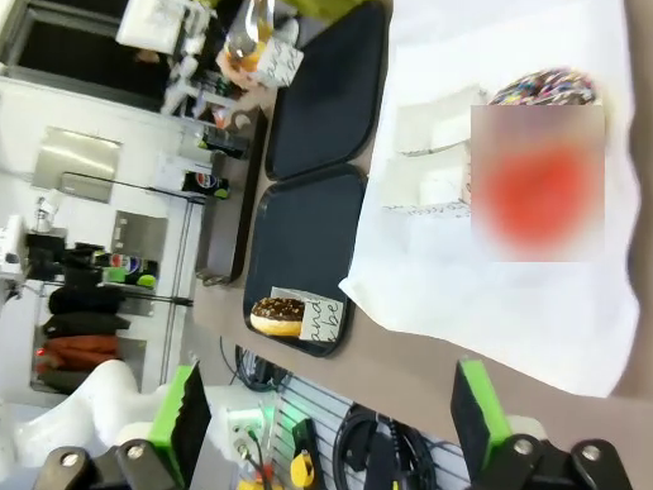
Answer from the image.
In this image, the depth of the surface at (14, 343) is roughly 3.110 m.
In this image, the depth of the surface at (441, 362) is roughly 0.427 m.
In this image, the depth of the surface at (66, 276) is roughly 0.661 m.
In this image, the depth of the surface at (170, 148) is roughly 3.691 m.
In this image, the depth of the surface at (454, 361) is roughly 0.413 m.
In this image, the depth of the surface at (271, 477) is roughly 0.919 m.
